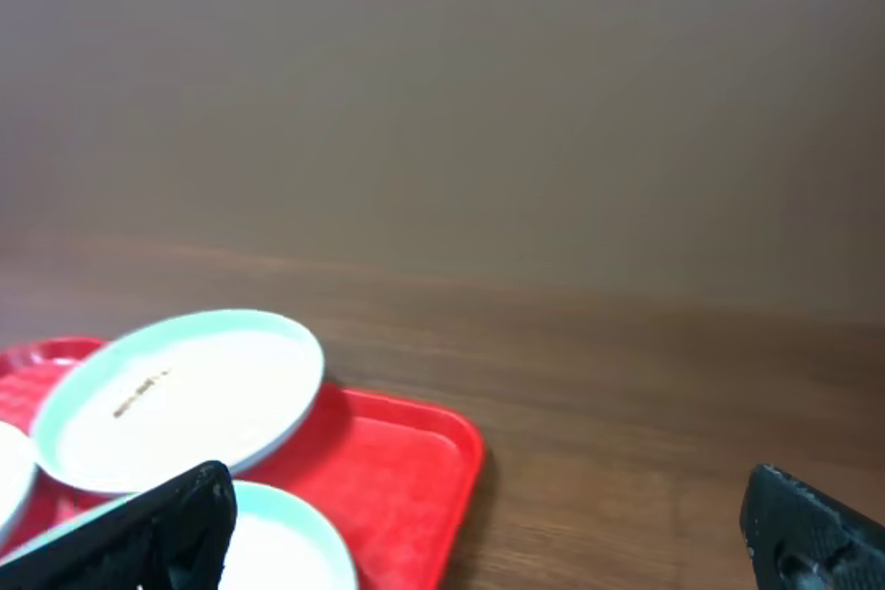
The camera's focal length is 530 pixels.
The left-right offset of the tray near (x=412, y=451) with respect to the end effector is 53 mm left.
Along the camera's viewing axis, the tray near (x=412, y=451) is 362 mm out.
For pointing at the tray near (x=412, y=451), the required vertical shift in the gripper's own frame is down.
